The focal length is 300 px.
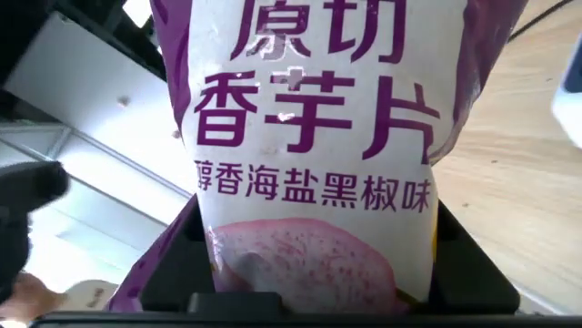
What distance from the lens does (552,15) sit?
335 millimetres

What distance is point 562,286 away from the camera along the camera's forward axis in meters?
0.197

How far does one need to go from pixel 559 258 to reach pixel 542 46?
0.242 m

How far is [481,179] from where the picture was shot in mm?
294

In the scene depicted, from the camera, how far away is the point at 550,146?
25.3 centimetres

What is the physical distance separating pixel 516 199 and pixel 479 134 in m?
0.099

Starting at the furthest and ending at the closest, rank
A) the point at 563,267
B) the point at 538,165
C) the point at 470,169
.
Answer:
the point at 470,169 → the point at 538,165 → the point at 563,267

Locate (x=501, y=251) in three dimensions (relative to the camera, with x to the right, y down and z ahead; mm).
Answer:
(174, 72, 242)

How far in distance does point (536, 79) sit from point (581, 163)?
4.70 inches

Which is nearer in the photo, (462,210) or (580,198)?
(580,198)

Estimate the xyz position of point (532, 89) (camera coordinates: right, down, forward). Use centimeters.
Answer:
(24.7, -7.5, 30.0)

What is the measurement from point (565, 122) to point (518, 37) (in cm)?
20.0

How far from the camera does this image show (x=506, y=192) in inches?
10.38

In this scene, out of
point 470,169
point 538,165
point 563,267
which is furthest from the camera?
point 470,169

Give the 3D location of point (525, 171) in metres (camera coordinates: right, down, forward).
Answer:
(0.207, 0.007, 0.260)

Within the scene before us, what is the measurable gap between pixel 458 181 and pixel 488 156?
3.8cm

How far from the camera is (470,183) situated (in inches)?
11.89

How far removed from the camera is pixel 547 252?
0.214 metres

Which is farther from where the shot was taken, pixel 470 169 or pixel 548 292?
pixel 470 169

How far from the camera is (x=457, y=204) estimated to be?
0.994ft

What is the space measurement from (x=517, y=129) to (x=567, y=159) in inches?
2.40

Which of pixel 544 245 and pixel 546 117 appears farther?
pixel 546 117

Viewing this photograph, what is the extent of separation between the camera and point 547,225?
223 millimetres
